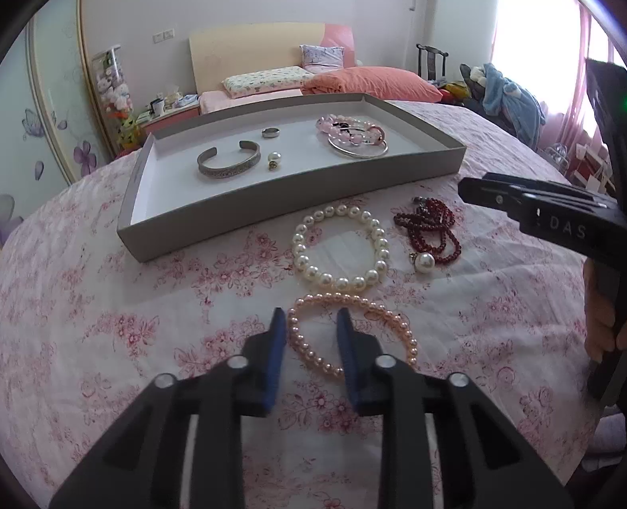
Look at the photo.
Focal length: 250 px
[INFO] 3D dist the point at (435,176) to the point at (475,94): 2114 millimetres
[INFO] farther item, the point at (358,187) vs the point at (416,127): the point at (416,127)
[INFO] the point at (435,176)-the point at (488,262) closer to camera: the point at (488,262)
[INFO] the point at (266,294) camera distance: 140 millimetres
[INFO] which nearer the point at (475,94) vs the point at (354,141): the point at (354,141)
